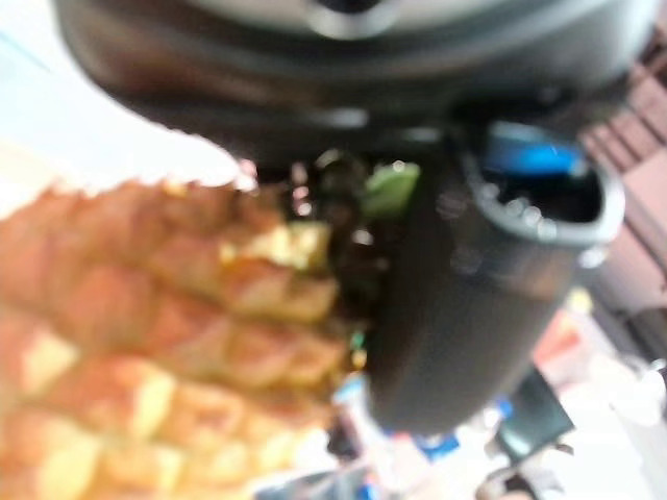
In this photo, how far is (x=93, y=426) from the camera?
66 mm

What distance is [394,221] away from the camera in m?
0.091

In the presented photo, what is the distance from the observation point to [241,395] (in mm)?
76

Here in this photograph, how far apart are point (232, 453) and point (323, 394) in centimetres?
2.6

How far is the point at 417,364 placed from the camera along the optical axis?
7.3 centimetres

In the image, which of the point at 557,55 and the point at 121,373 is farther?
the point at 121,373

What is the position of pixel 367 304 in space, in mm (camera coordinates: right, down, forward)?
(5, 12, 89)

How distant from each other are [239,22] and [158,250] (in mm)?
60

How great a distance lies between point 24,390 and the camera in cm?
6.6

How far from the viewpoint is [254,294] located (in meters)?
0.079

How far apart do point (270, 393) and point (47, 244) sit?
2.82 inches

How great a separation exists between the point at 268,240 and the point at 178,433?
0.163ft

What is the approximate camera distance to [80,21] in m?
0.041

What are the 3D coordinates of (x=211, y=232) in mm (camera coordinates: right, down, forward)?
(-36, -7, 81)

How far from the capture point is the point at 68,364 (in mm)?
69

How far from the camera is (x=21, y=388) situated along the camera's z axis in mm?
66

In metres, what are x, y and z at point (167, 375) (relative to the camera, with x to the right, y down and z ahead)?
(-0.042, 0.026, 0.072)

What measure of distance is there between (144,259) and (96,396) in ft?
0.106
